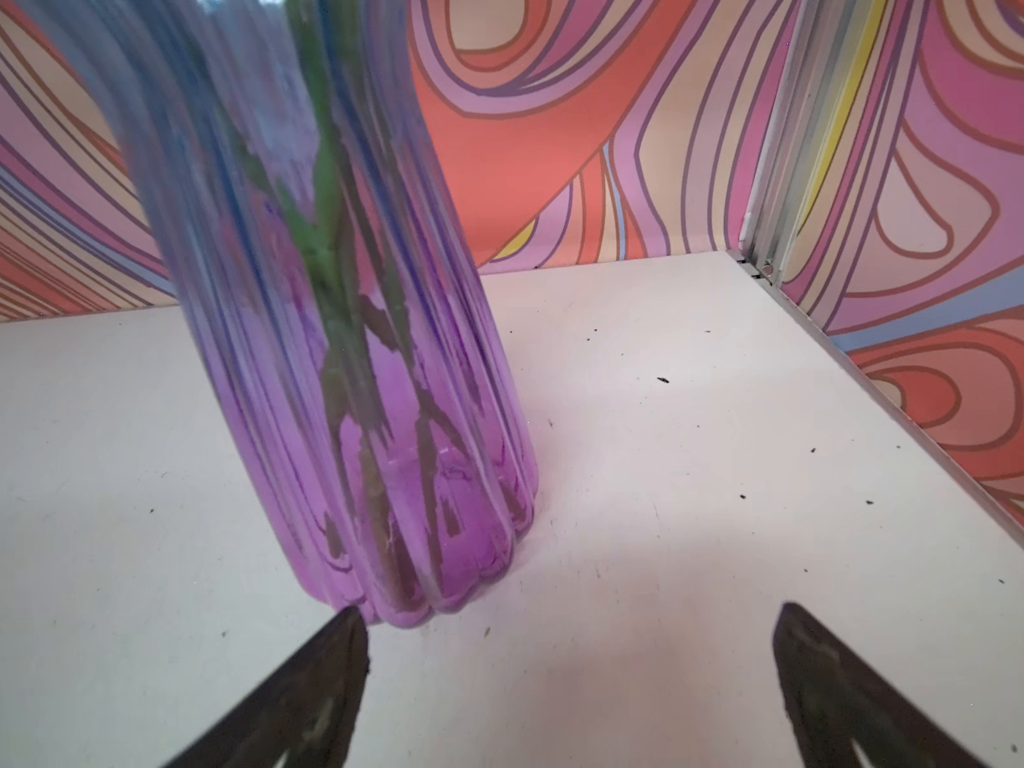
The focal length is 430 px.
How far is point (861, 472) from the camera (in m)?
0.229
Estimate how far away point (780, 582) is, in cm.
18.8
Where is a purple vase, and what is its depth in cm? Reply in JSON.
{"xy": [374, 397], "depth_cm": 11.4}
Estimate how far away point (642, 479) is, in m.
0.228
